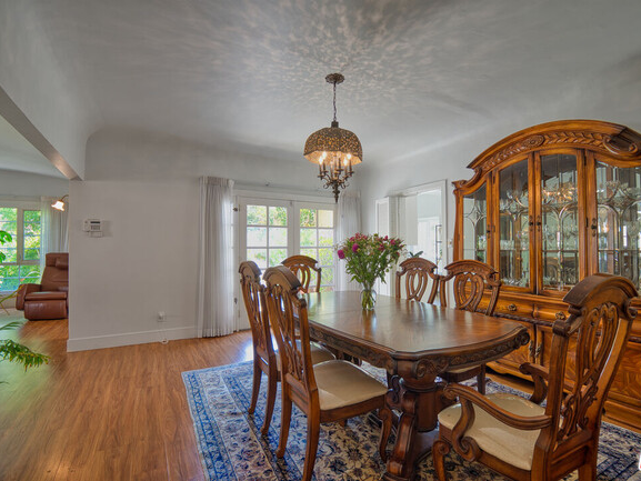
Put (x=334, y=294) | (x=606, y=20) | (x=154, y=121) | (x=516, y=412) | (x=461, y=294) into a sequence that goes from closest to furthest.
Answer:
(x=516, y=412), (x=606, y=20), (x=461, y=294), (x=334, y=294), (x=154, y=121)

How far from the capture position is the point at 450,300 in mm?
3957

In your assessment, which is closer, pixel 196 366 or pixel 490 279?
pixel 490 279

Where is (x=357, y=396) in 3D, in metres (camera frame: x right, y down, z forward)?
(0.19, 0.79, 1.69)

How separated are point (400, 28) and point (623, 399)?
112 inches

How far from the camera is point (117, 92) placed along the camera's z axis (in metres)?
3.01

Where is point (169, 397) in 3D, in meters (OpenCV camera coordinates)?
(-1.21, 1.26, 2.73)

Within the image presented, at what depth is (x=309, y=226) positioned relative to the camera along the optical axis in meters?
5.40

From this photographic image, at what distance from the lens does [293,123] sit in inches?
145

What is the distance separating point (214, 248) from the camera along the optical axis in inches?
180

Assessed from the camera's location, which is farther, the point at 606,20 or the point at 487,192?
the point at 487,192

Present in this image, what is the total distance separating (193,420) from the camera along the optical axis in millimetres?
2347

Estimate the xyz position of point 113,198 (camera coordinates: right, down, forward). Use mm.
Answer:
(-2541, -522, 4202)

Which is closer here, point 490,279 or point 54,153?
point 490,279

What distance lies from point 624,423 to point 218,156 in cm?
495

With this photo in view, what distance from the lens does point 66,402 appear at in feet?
8.70

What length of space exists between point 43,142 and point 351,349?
2720mm

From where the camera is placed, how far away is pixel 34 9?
191 centimetres

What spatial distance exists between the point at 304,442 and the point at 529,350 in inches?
77.6

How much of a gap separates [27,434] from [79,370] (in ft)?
4.09

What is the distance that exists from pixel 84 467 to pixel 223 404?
89 cm

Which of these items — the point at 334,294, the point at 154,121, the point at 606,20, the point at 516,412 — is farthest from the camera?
the point at 154,121

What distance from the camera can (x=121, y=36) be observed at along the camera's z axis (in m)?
2.18
